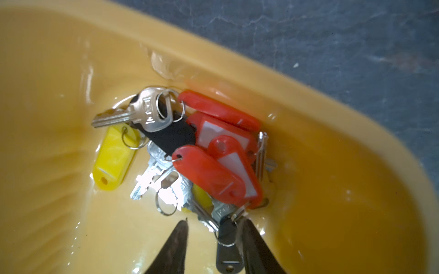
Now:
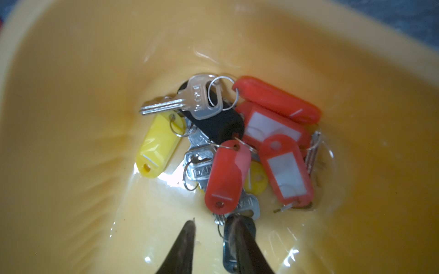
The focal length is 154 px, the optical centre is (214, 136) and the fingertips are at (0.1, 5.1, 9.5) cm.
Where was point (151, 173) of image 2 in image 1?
[109, 186]
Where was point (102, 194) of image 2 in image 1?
[58, 211]
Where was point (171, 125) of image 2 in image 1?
[123, 138]
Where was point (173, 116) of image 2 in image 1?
[125, 128]
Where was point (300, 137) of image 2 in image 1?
[248, 143]
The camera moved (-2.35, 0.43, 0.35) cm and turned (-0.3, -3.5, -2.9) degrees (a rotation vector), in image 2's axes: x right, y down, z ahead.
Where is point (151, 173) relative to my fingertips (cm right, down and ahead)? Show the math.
Same point in image 1: (109, 186)
Lens distortion: small
Corrected for the turn = (109, 186) rotated by (0.3, 3.5, 2.9) degrees = (120, 178)
Disparity in x = 120 − 151 = -31 px
Pixels from centre = 120 − 214 = -94 px
Depth = (focal length × move right − pixels from centre × move ahead) ÷ disparity = (154 × (-2.35) − (-94) × 0.35) ÷ (-31) = (-361.9 − (-32.9)) ÷ (-31) = -329 ÷ (-31) = 10.6 cm
Right of the camera ≈ -4.4 cm
Down from the camera ≈ 2.4 cm
Offset = (right, down, depth) − fingertips = (-4.4, 2.4, 10.6) − (0.1, 5.1, 9.5) = (-4.5, -2.7, 1.1) cm
Between the fingers? no
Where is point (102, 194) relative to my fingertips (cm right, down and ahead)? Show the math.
Same point in image 1: (58, 211)
Lens distortion: small
Corrected for the turn = (58, 211) rotated by (0.3, 3.5, 2.9) degrees = (73, 198)
Disparity in x = 73 − 102 = -29 px
Pixels from centre = 73 − 214 = -141 px
Depth = (focal length × move right − pixels from centre × move ahead) ÷ disparity = (154 × (-2.35) − (-141) × 0.35) ÷ (-29) = (-361.9 − (-49.35)) ÷ (-29) = -312.55 ÷ (-29) = 10.8 cm
Right of the camera ≈ -7.9 cm
Down from the camera ≈ 3.8 cm
Offset = (right, down, depth) − fingertips = (-7.9, 3.8, 10.8) − (0.1, 5.1, 9.5) = (-8.0, -1.3, 1.3) cm
Between the fingers? no
